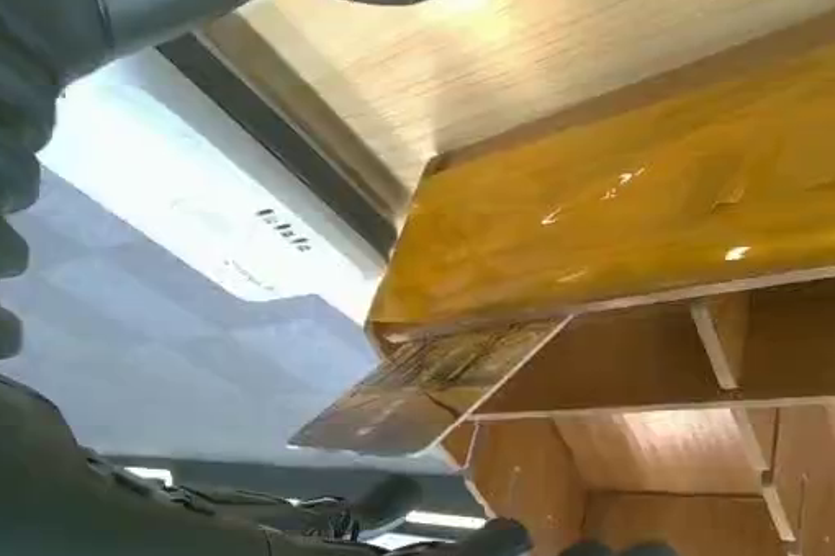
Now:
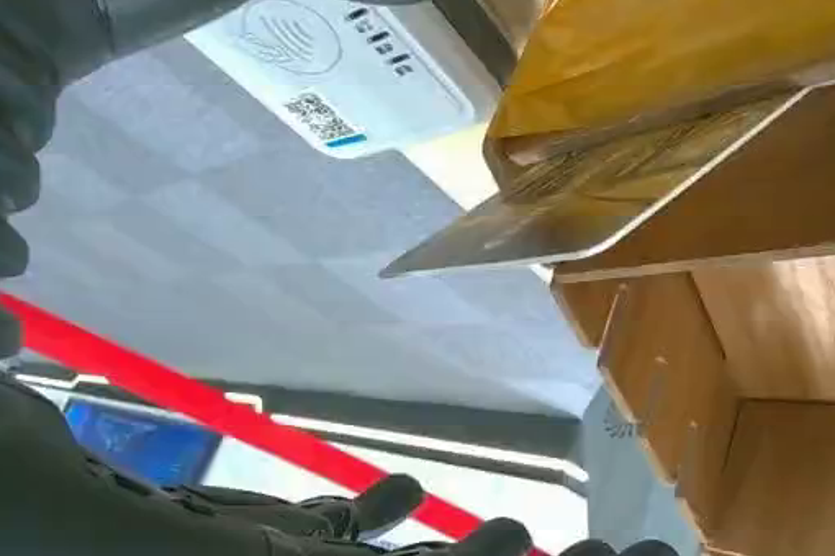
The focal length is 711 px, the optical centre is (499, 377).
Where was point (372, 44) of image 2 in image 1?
[278, 231]
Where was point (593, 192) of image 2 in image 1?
[432, 392]
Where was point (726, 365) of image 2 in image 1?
[575, 465]
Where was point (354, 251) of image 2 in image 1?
[266, 322]
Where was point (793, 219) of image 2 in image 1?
[583, 387]
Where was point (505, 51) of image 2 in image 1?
[386, 229]
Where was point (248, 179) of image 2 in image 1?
[155, 255]
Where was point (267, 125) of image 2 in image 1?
hidden
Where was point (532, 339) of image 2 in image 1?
hidden
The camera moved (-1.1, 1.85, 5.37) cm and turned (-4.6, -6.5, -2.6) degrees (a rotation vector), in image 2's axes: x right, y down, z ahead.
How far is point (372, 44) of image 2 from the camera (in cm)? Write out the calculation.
Same point in image 1: (278, 231)
Lens distortion: small
With the camera's turn undone = (278, 231) rotated by (4.6, 6.5, 2.6) degrees = (368, 167)
Shift in y = 167 - 44 = 123 px
Pixels from centre = 167 - 377 = -210 px
Depth = (focal length * move down - pixels from centre * move ahead) / shift = (711 * 1.85 - (-210) * 5.37) / 123 = (1315.35 - (-1127.7)) / 123 = 2443.05 / 123 = 19.9 cm
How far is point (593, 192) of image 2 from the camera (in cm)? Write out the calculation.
Same point in image 1: (432, 392)
Lens distortion: small
With the camera's turn undone = (432, 392) rotated by (4.6, 6.5, 2.6) degrees = (514, 334)
Shift in y = 334 - 192 = 142 px
Pixels from centre = 334 - 377 = -43 px
Depth = (focal length * move down - pixels from centre * move ahead) / shift = (711 * 1.85 - (-43) * 5.37) / 142 = (1315.35 - (-230.91)) / 142 = 1546.26 / 142 = 10.9 cm
